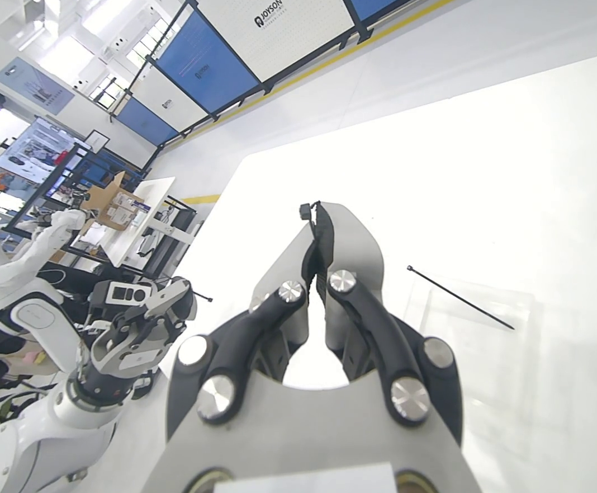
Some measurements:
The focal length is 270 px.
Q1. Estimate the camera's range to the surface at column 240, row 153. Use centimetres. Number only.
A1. 260

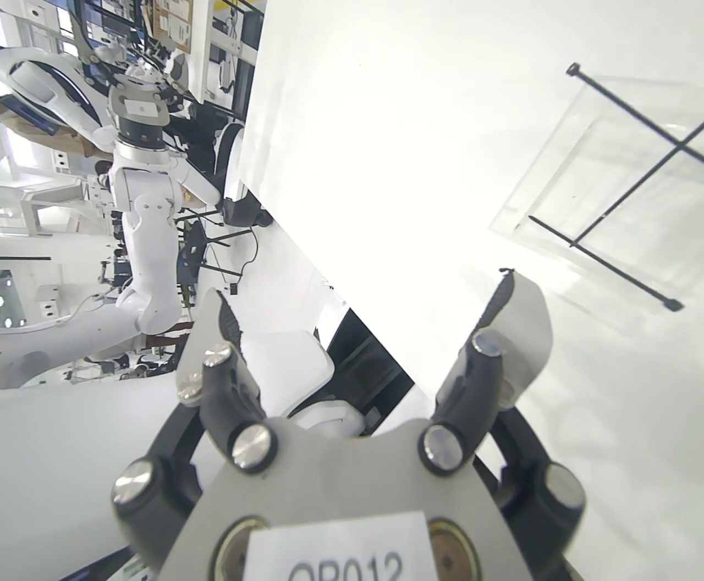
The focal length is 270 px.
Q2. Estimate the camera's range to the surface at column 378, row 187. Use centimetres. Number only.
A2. 30

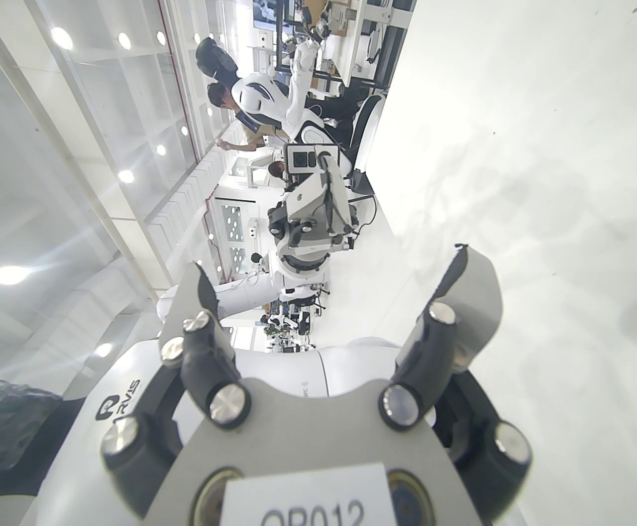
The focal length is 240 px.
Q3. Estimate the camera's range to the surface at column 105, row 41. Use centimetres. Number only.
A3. 306

